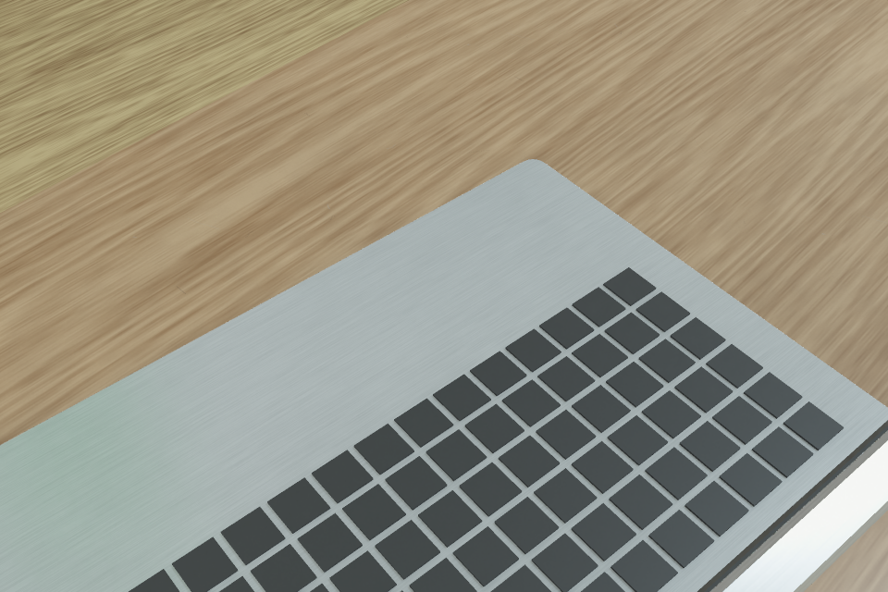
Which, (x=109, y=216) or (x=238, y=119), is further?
(x=238, y=119)

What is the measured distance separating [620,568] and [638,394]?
76mm

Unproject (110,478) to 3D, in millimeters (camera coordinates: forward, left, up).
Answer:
(363, 120, -66)

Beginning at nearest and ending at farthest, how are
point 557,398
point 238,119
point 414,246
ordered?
1. point 557,398
2. point 414,246
3. point 238,119

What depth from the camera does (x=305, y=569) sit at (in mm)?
339

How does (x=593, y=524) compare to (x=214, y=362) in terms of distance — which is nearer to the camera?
(x=593, y=524)

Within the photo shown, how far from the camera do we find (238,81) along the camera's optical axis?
1.631 meters

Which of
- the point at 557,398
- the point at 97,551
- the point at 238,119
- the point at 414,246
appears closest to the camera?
the point at 97,551

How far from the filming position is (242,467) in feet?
1.205

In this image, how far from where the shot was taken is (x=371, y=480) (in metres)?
0.364

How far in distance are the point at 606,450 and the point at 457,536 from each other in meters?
0.066

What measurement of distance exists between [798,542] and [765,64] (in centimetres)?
48.2

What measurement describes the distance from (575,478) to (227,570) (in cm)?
12.6

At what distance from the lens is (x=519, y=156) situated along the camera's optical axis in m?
0.513

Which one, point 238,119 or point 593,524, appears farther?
point 238,119

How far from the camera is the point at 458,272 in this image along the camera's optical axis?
0.438 m

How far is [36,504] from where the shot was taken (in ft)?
1.166

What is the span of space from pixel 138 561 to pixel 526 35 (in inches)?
14.97

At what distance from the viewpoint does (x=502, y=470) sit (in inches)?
14.49

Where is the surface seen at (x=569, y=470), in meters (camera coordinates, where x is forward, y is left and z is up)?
(0.368, -0.046, -0.064)

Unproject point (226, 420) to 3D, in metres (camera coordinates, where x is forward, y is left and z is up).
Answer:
(0.382, 0.083, -0.047)

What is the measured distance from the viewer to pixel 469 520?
352mm

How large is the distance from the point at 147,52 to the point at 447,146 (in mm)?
1313
